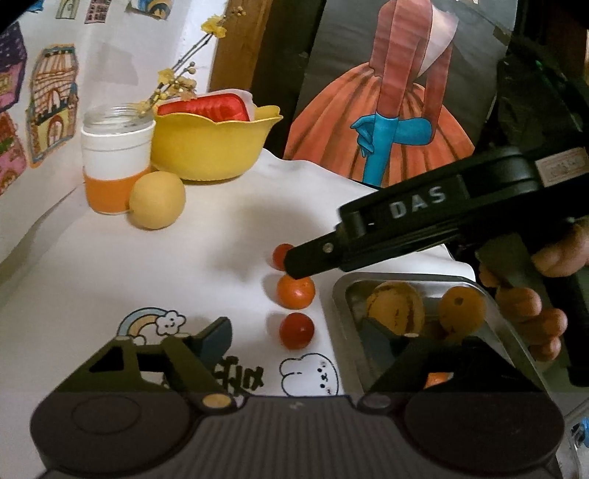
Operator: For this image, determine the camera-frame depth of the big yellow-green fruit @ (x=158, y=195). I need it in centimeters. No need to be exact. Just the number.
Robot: 22
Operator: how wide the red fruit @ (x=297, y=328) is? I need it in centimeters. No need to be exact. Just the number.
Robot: 2
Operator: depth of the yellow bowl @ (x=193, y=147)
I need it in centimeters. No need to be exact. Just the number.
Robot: 28
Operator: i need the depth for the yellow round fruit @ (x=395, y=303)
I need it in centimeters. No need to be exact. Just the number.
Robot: 19
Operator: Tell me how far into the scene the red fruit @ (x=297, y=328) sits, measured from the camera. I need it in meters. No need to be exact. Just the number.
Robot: 0.18
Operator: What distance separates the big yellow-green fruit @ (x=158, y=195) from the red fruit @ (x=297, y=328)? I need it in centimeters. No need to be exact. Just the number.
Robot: 17
